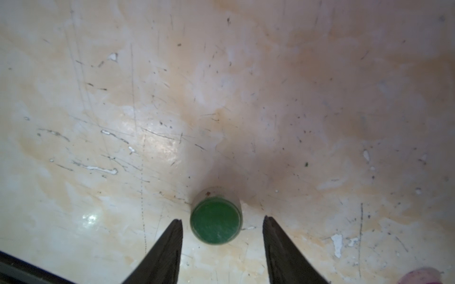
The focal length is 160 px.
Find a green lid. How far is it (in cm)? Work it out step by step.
Pixel: (215, 220)
Endpoints: (198, 204), (233, 238)
Span in pixels = √((233 - 198)² + (238 - 204)²) = 49 px
Physical span ≈ 3.1 cm
Depth = focal length × physical span / span in pixels = 160 × 3.1 / 49 = 10.1 cm
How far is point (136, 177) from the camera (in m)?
0.102
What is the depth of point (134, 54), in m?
0.086
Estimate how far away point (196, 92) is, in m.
0.091
